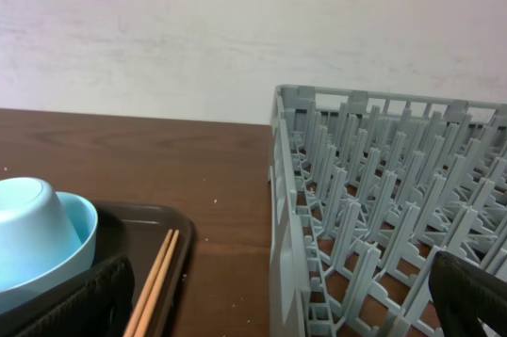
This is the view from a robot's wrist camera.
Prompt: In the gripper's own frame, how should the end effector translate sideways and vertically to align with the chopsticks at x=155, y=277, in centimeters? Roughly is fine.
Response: left by 11 cm and down by 13 cm

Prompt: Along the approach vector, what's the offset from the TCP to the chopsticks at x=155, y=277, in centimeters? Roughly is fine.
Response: around 14 cm

